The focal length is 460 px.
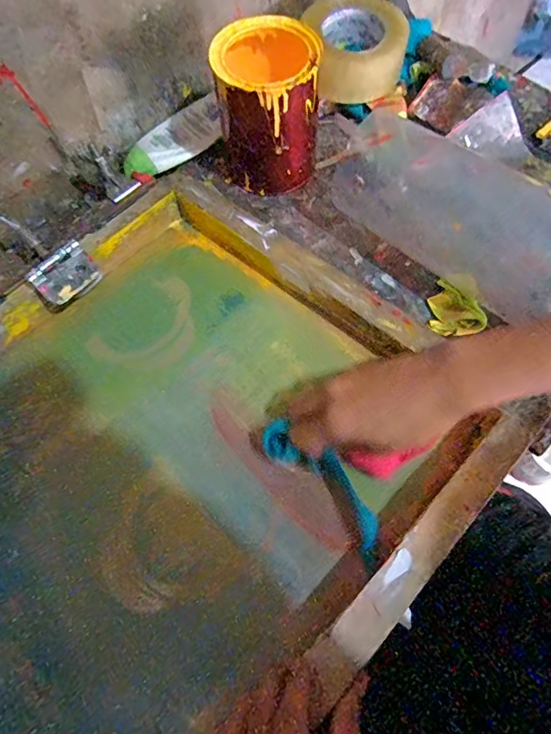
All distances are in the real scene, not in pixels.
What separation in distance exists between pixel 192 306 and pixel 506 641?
1.472 ft

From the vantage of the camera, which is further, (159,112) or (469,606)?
(159,112)

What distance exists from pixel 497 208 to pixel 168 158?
37.9 centimetres

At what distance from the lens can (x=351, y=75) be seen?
1.821 feet

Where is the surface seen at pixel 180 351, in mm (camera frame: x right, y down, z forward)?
(-94, -15, 457)

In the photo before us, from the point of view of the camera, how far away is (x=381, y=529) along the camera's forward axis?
36.3 cm

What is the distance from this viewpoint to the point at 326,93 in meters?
0.575

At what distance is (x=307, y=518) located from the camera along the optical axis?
378mm

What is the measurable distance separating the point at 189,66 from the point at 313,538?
0.561m

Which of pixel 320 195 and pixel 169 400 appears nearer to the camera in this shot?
pixel 169 400

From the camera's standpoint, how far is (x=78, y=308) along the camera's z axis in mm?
482

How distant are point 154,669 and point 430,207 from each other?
0.494 m

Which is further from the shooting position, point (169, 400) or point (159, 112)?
point (159, 112)

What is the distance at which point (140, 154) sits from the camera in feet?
1.844

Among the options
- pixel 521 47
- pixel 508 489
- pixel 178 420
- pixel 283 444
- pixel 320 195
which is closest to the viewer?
pixel 283 444

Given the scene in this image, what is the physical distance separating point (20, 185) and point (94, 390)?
265 millimetres

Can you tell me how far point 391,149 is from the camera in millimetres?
483

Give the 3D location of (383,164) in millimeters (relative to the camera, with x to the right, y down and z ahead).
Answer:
(116, -216, 494)

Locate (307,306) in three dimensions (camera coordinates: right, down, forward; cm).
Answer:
(3.2, -6.1, 46.3)

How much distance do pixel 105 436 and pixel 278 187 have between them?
341mm

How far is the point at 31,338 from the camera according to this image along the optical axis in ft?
1.524

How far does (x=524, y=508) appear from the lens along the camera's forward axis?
1.589ft

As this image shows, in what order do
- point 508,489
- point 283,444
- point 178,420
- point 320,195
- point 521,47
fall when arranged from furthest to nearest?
point 521,47 > point 320,195 > point 508,489 > point 178,420 > point 283,444
